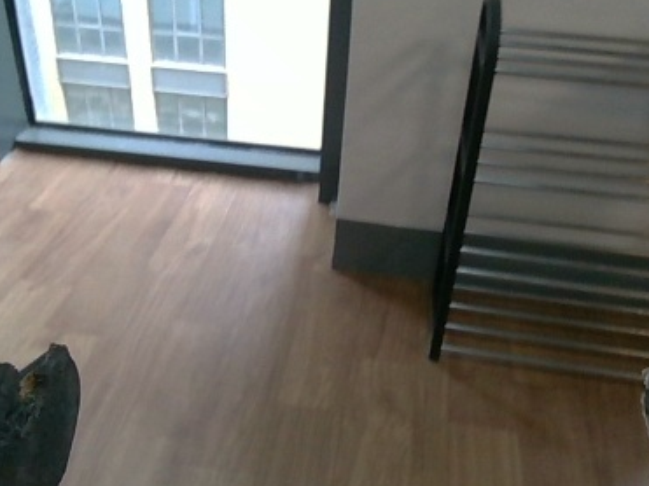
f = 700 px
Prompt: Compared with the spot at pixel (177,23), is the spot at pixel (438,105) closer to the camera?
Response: yes

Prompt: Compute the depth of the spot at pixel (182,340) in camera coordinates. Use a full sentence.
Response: The spot at pixel (182,340) lies at roughly 105.4 cm from the camera.

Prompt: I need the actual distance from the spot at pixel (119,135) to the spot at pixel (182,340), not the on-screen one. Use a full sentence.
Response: The spot at pixel (182,340) lies at a distance from the spot at pixel (119,135) of about 72.1 cm.

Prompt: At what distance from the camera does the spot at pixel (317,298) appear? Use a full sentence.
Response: Looking through the camera, the spot at pixel (317,298) is about 114.9 cm away.

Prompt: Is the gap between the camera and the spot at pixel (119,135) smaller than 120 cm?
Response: no

